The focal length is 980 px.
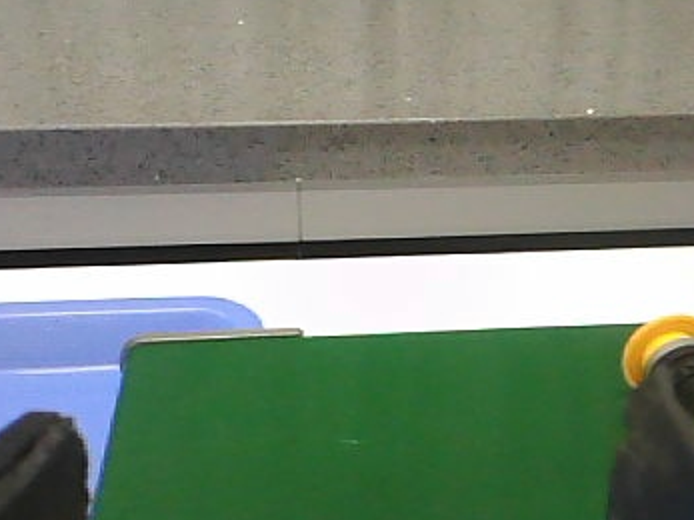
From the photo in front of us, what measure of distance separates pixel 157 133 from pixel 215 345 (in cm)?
18.8

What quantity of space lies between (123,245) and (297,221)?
11.1 cm

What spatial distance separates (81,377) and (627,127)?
34.3 cm

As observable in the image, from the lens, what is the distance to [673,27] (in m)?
0.718

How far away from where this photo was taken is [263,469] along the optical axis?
1.205ft

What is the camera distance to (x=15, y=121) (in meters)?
0.578

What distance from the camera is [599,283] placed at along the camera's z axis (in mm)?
601

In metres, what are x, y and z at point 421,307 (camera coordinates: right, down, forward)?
(0.044, 0.028, 0.581)

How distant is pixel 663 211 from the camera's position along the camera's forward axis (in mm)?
618

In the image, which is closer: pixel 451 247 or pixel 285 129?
pixel 285 129

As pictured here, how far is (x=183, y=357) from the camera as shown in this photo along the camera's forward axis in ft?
1.396

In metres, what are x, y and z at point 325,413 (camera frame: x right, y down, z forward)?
(-0.009, 0.061, 0.393)

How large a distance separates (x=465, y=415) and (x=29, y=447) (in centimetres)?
30.2

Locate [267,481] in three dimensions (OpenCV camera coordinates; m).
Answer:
(-0.029, 0.081, 0.361)

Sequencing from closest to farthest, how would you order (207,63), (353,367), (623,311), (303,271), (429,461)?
(429,461), (353,367), (623,311), (303,271), (207,63)

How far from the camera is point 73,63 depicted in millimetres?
664

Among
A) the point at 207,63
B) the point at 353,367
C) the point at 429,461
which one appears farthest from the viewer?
the point at 207,63

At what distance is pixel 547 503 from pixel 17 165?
0.380 m

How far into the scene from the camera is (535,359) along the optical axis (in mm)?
421

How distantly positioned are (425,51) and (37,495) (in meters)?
0.614

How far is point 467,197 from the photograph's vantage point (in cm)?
61.0

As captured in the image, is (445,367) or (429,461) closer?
(429,461)
